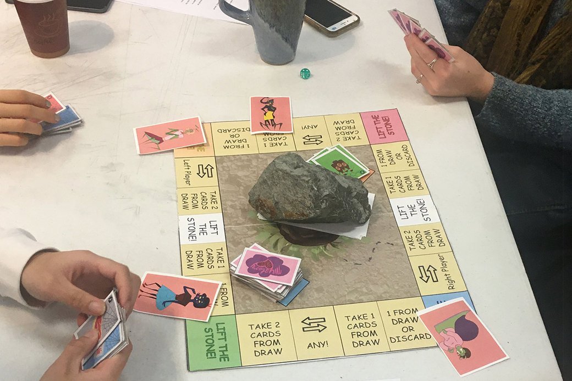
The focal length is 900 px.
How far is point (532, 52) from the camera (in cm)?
131.9
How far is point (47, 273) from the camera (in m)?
0.905
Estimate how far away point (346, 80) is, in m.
1.198
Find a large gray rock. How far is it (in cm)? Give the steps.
Pixel: (308, 194)
Edges: (254, 185), (368, 203)
Span in the image = sqrt((368 - 254)**2 + (203 - 185)**2) = 115 px
True span ~ 12.5 cm
Depth = focal length * true span / span in the image = 900 * 12.5 / 115 = 97.8 cm
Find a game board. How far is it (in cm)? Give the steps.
Pixel: (334, 269)
Edges: (179, 228), (458, 269)
Span in the image = sqrt((458 - 179)**2 + (269 - 228)**2) = 282 px
True span ~ 30.5 cm
Depth = focal length * true span / span in the image = 900 * 30.5 / 282 = 97.3 cm
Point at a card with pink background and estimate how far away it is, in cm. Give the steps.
Pixel: (461, 336)
Edges: (430, 307), (492, 364)
Span in the image = sqrt((492 - 430)**2 + (364 - 307)**2) = 84 px
True span ~ 8.5 cm
Depth = focal length * true span / span in the image = 900 * 8.5 / 84 = 91.1 cm
